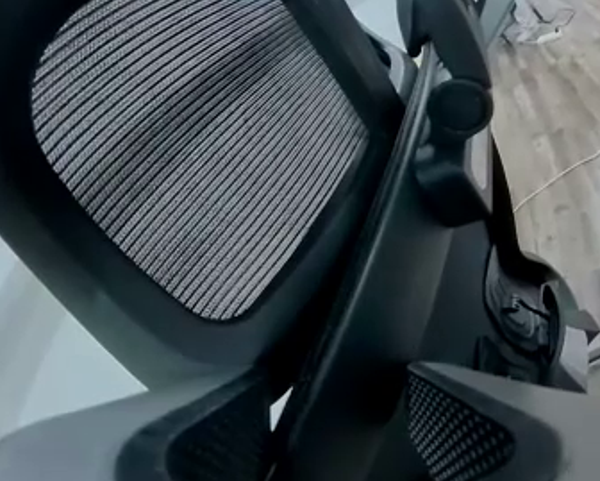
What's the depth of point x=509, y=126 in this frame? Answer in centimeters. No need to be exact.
143
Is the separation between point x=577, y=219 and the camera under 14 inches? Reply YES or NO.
NO.
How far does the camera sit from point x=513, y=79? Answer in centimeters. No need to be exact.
159
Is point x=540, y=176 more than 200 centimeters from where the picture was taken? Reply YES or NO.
NO.
